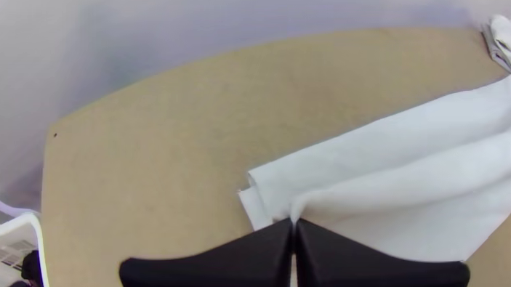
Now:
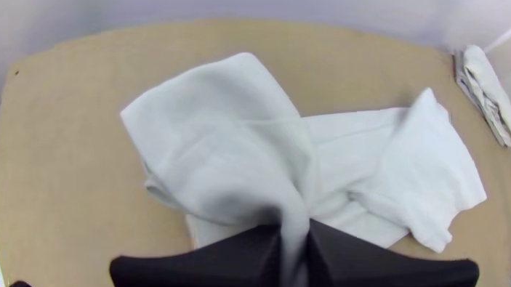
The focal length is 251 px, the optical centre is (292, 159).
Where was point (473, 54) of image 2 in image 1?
[500, 24]
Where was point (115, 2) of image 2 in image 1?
[139, 53]
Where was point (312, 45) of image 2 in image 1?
[339, 53]
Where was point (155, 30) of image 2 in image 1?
[181, 71]
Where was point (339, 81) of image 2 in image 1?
[373, 82]
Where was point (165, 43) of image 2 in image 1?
[193, 82]
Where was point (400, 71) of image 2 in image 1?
[434, 59]
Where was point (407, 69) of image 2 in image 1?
[440, 55]
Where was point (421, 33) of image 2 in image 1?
[445, 18]
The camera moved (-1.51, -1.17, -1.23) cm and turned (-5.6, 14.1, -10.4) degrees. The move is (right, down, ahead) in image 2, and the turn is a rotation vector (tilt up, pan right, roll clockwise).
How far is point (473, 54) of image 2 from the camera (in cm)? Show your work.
Match in image 1: (500, 24)
Lens distortion: too large to triangulate
Estimated depth ≈ 51.7 cm
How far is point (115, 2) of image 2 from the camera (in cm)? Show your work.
Match in image 1: (139, 53)
Lens distortion: too large to triangulate
Estimated depth ≈ 26.4 cm
